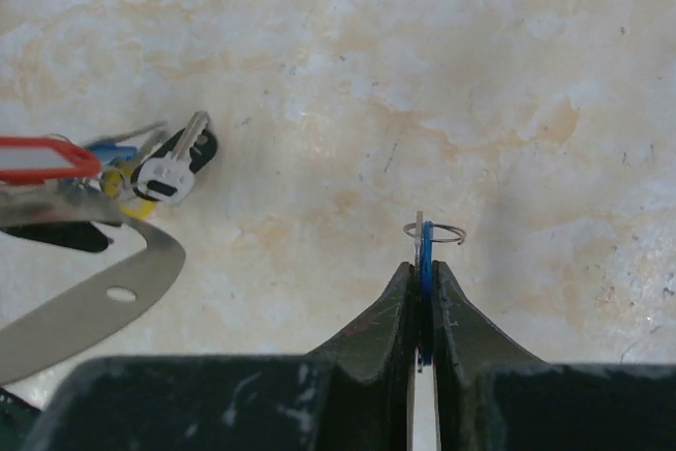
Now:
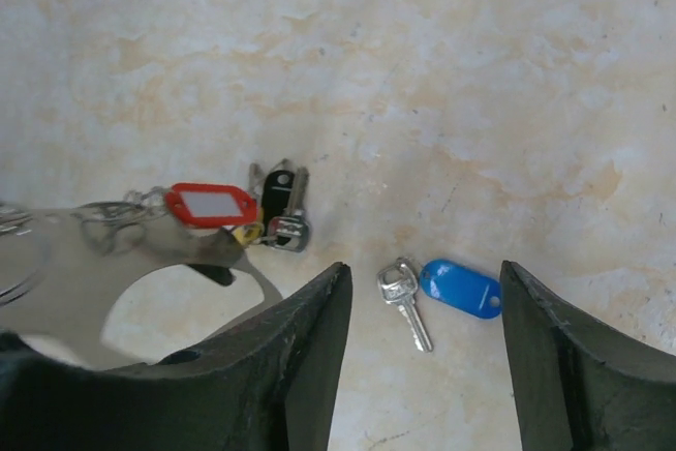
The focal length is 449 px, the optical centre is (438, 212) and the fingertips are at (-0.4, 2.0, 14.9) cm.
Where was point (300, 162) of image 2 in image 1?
[220, 130]
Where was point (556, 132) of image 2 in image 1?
[504, 70]
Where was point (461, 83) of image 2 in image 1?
[391, 20]
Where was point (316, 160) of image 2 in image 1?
[238, 126]
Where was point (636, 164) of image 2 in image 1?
[594, 99]
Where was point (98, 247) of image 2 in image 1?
out of view
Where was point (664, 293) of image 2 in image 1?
[631, 239]
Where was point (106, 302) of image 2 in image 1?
out of view
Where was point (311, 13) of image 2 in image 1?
out of view
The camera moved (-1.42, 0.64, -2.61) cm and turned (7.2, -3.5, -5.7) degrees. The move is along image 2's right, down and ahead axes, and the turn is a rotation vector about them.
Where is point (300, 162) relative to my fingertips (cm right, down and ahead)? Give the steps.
In image 1: (220, 130)
Lens distortion: small
Without the rotation = (220, 130) rotated by (-7.2, 3.5, 5.7) degrees = (262, 170)
Shift in x = 262 - 300 = -38 px
Pixels from centre = 262 - 438 = -176 px
Depth = (focal length * move right - pixels from centre * move ahead) / shift = (449 * (-1.42) - (-176) * (-2.61)) / (-38) = (-637.58 - 459.36) / (-38) = -1096.94 / (-38) = 28.9 cm
Right of the camera = (x - centre x) * depth / focal length = (300 - 438) * 28.9 / 449 = -8.9 cm
Down from the camera = (y - centre y) * depth / focal length = (162 - 212) * 28.9 / 449 = -3.2 cm
Offset = (right, down, depth) - fingertips = (-8.9, -3.2, 28.9) - (-0.4, 2.0, 14.9) = (-8.5, -5.2, 14.0) cm
Between the fingers? no
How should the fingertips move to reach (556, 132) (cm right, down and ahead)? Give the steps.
In image 1: (504, 70)
Lens distortion: small
Without the rotation = (504, 70) rotated by (-7.2, 3.5, 5.7) degrees = (541, 137)
Shift in x = 541 - 556 = -15 px
Pixels from centre = 541 - 438 = 103 px
Depth = (focal length * move right - pixels from centre * move ahead) / shift = (449 * (-1.42) - 103 * (-2.61)) / (-15) = (-637.58 - (-268.83)) / (-15) = -368.75 / (-15) = 24.6 cm
Right of the camera = (x - centre x) * depth / focal length = (556 - 438) * 24.6 / 449 = 6.5 cm
Down from the camera = (y - centre y) * depth / focal length = (132 - 212) * 24.6 / 449 = -4.4 cm
Offset = (right, down, depth) - fingertips = (6.5, -4.4, 24.6) - (-0.4, 2.0, 14.9) = (6.9, -6.4, 9.7) cm
Between the fingers? no
